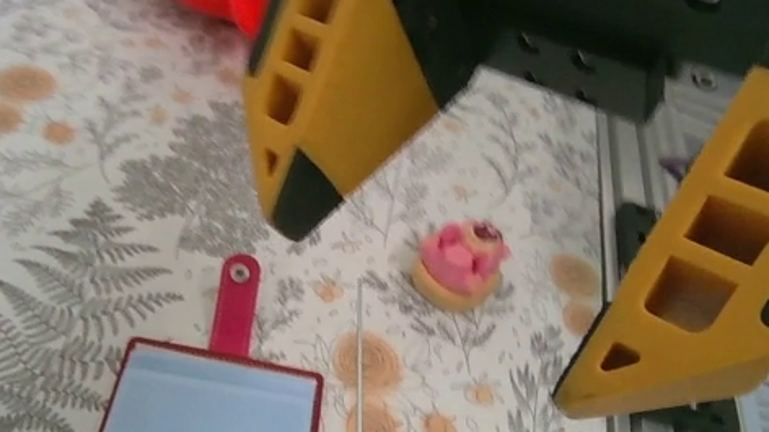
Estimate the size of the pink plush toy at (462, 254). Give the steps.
Physical span ~ 5.7 cm
Opposite edges: (444, 308), (474, 222)
Span in pixels = sqrt((474 - 444)**2 + (308 - 222)**2) = 91 px
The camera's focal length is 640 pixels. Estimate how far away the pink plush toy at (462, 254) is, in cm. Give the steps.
Distance from the camera = focal length * physical span / span in pixels = 640 * 5.7 / 91 = 40.1 cm
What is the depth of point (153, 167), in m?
0.419
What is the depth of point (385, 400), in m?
0.353
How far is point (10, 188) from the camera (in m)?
0.379
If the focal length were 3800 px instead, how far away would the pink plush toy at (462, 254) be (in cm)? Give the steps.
Distance from the camera = focal length * physical span / span in pixels = 3800 * 5.7 / 91 = 238.0 cm
